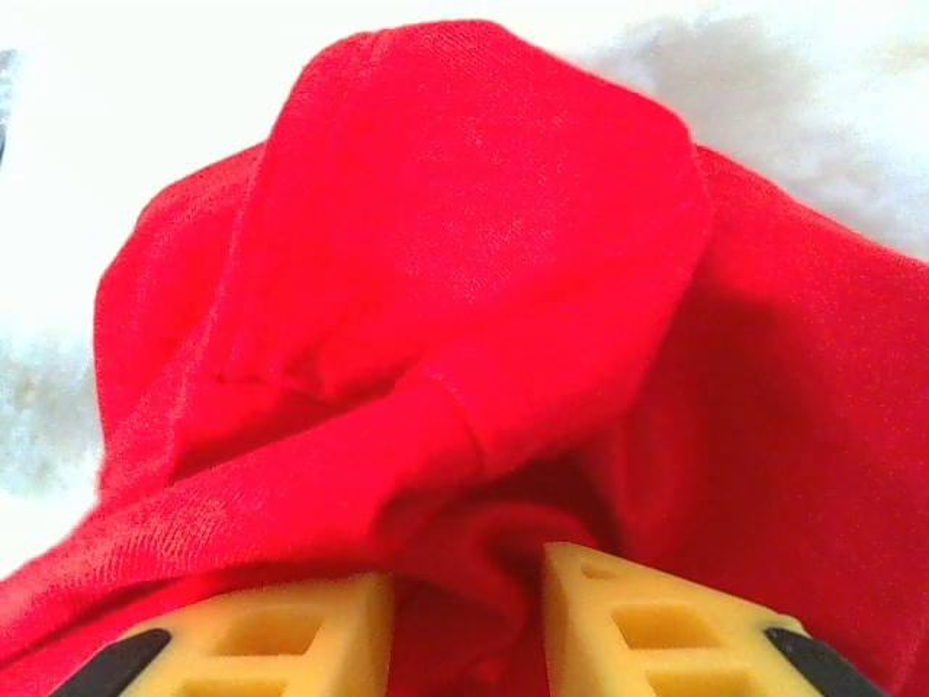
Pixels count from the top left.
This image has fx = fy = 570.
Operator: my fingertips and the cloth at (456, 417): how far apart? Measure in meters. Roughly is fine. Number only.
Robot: 0.03
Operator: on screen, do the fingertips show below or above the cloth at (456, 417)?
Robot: below
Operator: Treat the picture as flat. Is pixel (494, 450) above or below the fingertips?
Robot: above
